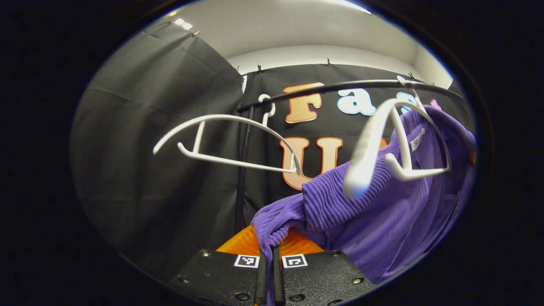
Q: What's the depth to the black rail near (x=339, y=87)?
A: The distance between the camera and the black rail near (x=339, y=87) comes out to 203 mm.
Q: I'm trying to tell which is farther from the camera, the point at (x=330, y=211) or the point at (x=172, y=81).
A: Given the point at (x=330, y=211) and the point at (x=172, y=81), the farther one from the lens is the point at (x=172, y=81).
Q: Please determine whether the point at (x=181, y=217) is closer to the camera than the point at (x=321, y=111).
A: Yes.
Q: What's the depth of the point at (x=313, y=78) in this frame?
A: In camera coordinates, the point at (x=313, y=78) has a depth of 755 mm.
Q: Quick one: depth of the point at (x=291, y=103)?
A: In this image, the depth of the point at (x=291, y=103) is roughly 759 mm.
Q: At what distance from the camera does the point at (x=246, y=92) appear?
A: The range from the camera to the point at (x=246, y=92) is 938 mm.
Q: Checking: how far is the point at (x=330, y=211) from the point at (x=291, y=103)?
A: distance from the point at (x=330, y=211) to the point at (x=291, y=103) is roughly 783 mm
